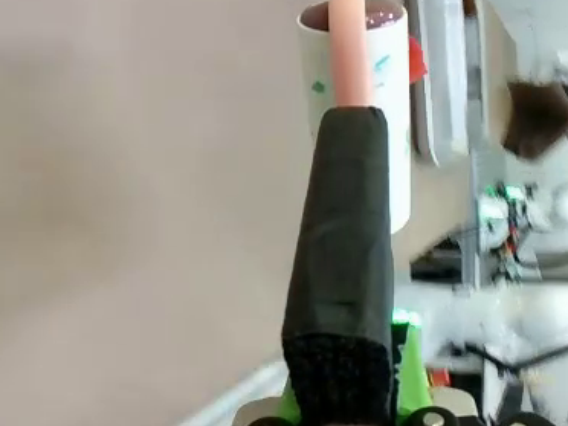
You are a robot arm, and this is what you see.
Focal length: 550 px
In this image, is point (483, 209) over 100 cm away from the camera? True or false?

true

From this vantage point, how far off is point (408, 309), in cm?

roughly 104.8 cm

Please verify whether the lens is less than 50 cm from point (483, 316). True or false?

false

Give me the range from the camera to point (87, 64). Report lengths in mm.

roughly 295 mm

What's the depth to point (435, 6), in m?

roughly 0.959 m

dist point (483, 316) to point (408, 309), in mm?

roughly 150 mm

